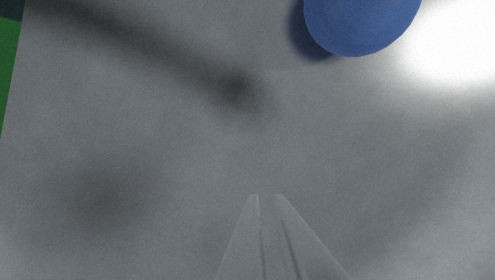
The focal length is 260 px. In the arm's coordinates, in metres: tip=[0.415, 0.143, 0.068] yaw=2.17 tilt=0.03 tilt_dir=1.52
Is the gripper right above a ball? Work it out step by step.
Ball: pixel (358, 24)
Going straight down, the gripper lands at: (253, 140)
Gap right in the picture ≈ 0.053 m
Gap up in the picture ≈ 0.076 m
Picture right, in the arm's axes = (cos(yaw), sin(yaw)) = (cos(2.17), sin(2.17)) = (-0.564, 0.826)
Picture up, in the arm's axes = (-sin(yaw), cos(yaw)) = (-0.826, -0.564)
Move = gap right × picture right + gap up × picture up = 0.053 × (-0.564, 0.826) + 0.076 × (-0.826, -0.564) = (-0.093, 0.001) m
New position = tip + move = (0.415, 0.143) + (-0.093, 0.001) = (0.322, 0.144) m
Length of the move = √((-0.093)² + 0.001²) = 0.093 m
Lined up (within 0.02 m)? 0.093 ≥ 0.02, so no
